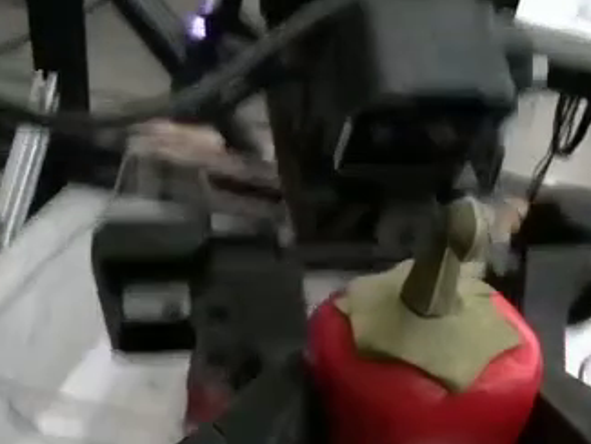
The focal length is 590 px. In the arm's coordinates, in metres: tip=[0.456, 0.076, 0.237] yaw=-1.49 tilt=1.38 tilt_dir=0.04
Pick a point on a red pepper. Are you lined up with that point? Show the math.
Red pepper: at (417, 406)
Going straight down, the gripper lands: below the image
Offset right in the image: about -0.004 m
Offset up in the image: about -0.023 m (measured parallel to the ground, though from here the point appears above the landing spot)
Image right, in the arm's axes = (cos(yaw), sin(yaw)) = (cos(-1.49), sin(-1.49)) = (0.081, -0.997)
Image up, in the arm's axes = (-sin(yaw), cos(yaw)) = (0.997, 0.081)
Move = offset right * image right + offset up * image up = -0.004 * (0.081, -0.997) + (-0.023) * (0.997, 0.081) = (-0.023, 0.002) m
Goal = tip + move = (0.456, 0.076) + (-0.023, 0.002) = (0.433, 0.078) m
Distance to move = sqrt((-0.023)^2 + 0.002^2) = 0.023 m
Lined up (within 0.02 m)? 0.023 >= 0.02, so no
